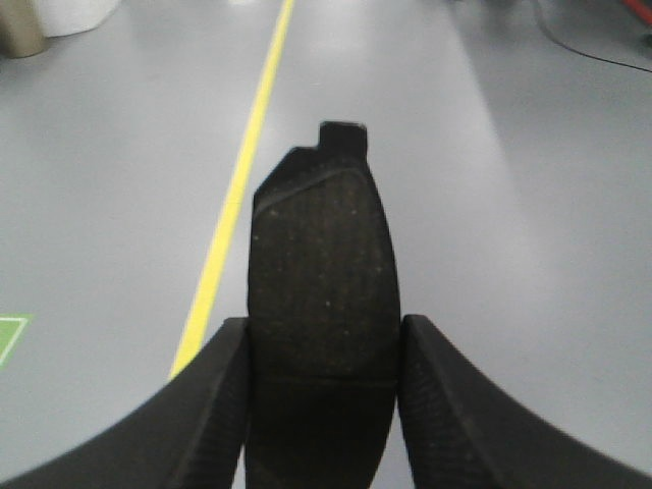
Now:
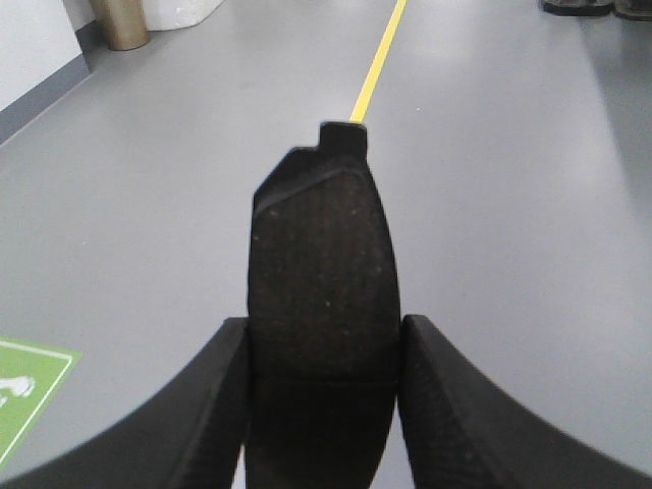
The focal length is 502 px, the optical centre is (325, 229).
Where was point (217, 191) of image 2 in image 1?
[139, 169]
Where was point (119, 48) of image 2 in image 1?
[17, 55]
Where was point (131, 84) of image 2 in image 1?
[36, 87]
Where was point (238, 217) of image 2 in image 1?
[164, 188]
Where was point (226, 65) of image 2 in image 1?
[130, 62]
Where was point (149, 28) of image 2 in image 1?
[46, 34]
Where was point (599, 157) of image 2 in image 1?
[468, 105]
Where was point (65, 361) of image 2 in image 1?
[17, 323]
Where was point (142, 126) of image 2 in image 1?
[54, 123]
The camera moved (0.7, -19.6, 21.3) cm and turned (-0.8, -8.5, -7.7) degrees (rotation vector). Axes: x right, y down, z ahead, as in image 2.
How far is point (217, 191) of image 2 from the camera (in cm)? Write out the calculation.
In image 1: (139, 169)
Lens distortion: small
With the camera's turn undone = (139, 169) rotated by (0.8, 8.5, 7.7) degrees = (229, 146)
Shift in y = 146 − 191 = -45 px
Pixels from centre = 146 − 229 = -83 px
Depth = (focal length × move down − pixels from centre × move ahead) / shift = (502 × (-19.6) − (-83) × 21.3) / (-45) = (-9839.2 − (-1767.9)) / (-45) = -8071.3 / (-45) = 179.4 cm
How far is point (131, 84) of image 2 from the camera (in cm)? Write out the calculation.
In image 1: (36, 87)
Lens distortion: small
With the camera's turn undone = (36, 87) rotated by (0.8, 8.5, 7.7) degrees = (147, 59)
Shift in y = 59 − 84 = -25 px
Pixels from centre = 59 − 229 = -170 px
Depth = (focal length × move down − pixels from centre × move ahead) / shift = (502 × (-19.6) − (-170) × 21.3) / (-25) = (-9839.2 − (-3621)) / (-25) = -6218.2 / (-25) = 248.7 cm
